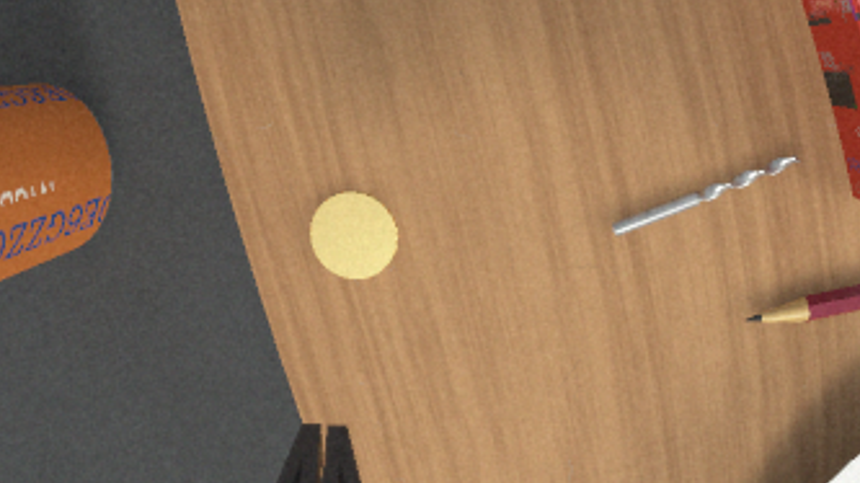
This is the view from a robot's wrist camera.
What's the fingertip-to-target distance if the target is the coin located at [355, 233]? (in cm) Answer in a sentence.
Measured at the fingertips, my distance to the coin located at [355, 233] is 7.4cm.

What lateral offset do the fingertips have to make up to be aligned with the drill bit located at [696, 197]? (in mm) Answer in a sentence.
Seen from the wrist camera, the drill bit located at [696, 197] is offset from the fingertips by 89mm right.

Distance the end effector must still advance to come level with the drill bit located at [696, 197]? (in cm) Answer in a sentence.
Ignoring sideways offset, the drill bit located at [696, 197] is ahead of the fingertips along the approach axis by 5.7cm.

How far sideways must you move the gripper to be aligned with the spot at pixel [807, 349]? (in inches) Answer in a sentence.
The lateral offset of the spot at pixel [807, 349] from the gripper fingertips is 5.0in right.

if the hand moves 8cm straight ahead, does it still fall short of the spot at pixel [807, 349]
no

